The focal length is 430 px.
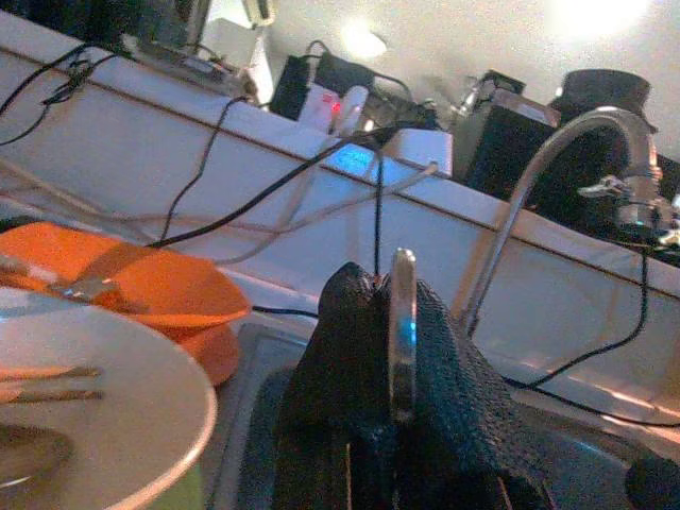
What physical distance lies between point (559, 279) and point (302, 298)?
13.70 inches

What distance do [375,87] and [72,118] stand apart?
14.17 inches

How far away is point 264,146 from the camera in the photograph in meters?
0.49

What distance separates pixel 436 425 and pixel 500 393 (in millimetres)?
13

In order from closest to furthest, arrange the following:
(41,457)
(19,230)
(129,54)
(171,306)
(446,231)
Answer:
(41,457)
(19,230)
(171,306)
(129,54)
(446,231)

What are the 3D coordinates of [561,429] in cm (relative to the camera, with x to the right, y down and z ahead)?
(26.3, 20.9, 51.7)

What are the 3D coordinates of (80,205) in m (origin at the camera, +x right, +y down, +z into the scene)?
(-0.301, -0.058, 0.488)

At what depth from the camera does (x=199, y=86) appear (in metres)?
0.47

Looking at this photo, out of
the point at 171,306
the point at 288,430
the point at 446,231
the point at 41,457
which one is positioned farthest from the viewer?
the point at 446,231

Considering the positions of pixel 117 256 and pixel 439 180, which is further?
pixel 439 180

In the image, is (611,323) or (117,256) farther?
(611,323)

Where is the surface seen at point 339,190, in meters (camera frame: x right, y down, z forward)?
(-0.005, -0.079, 0.517)

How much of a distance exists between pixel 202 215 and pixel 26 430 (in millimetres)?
346

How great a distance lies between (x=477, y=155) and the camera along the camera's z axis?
620 millimetres

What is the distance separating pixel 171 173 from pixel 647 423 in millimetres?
738

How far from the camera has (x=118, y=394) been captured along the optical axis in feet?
0.68

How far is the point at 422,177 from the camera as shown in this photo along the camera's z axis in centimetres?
50.4

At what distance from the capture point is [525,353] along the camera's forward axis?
601 millimetres

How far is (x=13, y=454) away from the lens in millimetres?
170

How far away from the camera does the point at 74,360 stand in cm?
21.0

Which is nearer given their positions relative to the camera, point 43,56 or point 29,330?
point 29,330

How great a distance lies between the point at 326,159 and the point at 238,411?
299 mm

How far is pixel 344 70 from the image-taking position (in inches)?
21.84
